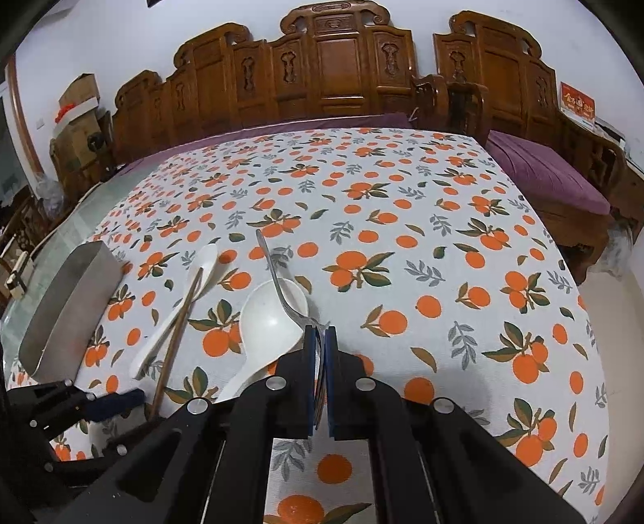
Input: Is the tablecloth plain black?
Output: No, it's white with oranges.
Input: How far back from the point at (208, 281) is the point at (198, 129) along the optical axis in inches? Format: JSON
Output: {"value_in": 37.7}
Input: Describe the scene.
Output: A gripper reaches over a table covered with a cloth printed with oranges and leaves. White spoons, a metal fork, a thin brown stick and a grey tray lie on it. Carved wooden seats with purple cushions stand behind the table.
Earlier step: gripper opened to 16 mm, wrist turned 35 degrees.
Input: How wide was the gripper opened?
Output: 16 mm
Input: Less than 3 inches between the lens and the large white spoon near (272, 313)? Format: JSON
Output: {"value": false}
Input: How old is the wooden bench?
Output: I can't tell its age from the photo.
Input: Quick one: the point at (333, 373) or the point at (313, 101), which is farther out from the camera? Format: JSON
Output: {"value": "point at (313, 101)"}
